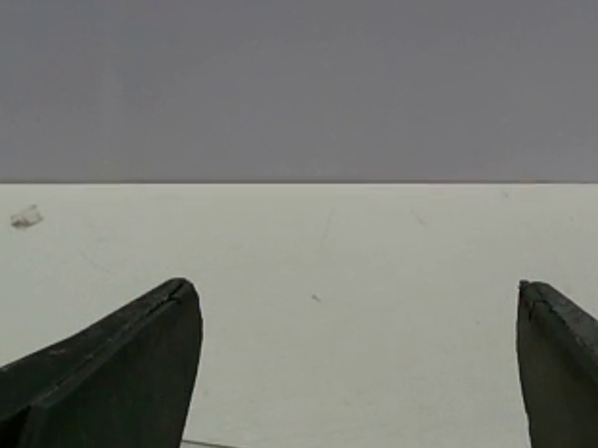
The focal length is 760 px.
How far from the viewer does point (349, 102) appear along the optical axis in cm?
75.0

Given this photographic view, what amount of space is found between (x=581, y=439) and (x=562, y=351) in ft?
0.05

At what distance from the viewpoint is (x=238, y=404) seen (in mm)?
574

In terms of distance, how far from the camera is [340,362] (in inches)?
24.43

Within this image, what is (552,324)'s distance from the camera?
11.4 cm

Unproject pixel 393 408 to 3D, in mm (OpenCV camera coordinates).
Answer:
(76, 146, 593)

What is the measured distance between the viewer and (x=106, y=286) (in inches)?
25.45

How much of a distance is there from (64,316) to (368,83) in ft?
1.16

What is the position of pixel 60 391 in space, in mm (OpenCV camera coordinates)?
(-28, 20, 91)

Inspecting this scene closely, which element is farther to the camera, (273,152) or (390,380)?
(273,152)

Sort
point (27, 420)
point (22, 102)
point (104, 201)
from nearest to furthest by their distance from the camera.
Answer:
point (27, 420)
point (22, 102)
point (104, 201)

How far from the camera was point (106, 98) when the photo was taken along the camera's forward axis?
691mm

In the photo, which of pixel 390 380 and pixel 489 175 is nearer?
pixel 390 380

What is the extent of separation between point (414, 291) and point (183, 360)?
576mm

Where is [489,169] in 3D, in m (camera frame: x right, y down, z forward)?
(0.221, -0.063, 0.853)

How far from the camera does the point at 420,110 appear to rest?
77.6cm

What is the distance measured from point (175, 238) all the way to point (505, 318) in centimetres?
31.4

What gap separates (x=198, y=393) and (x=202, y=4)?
32.4cm

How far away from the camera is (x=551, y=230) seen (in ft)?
2.66

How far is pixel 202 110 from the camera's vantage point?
719 mm

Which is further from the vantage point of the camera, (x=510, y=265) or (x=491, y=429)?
(x=510, y=265)

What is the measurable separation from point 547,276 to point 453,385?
0.648 feet

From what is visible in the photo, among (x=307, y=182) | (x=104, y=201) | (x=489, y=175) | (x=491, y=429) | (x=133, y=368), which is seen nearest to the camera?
(x=133, y=368)
